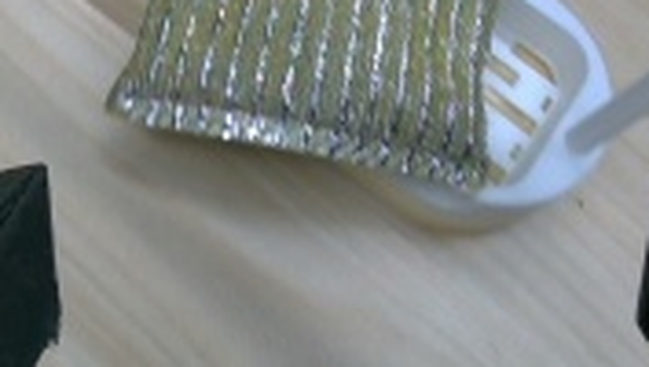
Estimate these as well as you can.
- Checking: how far is the surface at (511, 229) from my camera right now?
- about 8.8 in
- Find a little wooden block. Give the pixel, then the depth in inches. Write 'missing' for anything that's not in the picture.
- missing
- Report the depth difference of the surface at (548, 119) with respect to the surface at (298, 133).
- about 1.4 in
- Locate the white slotted tray and estimate the distance from the camera (inches). Write 'missing' for anything that's not in the picture.
- (537, 115), 8.7 in
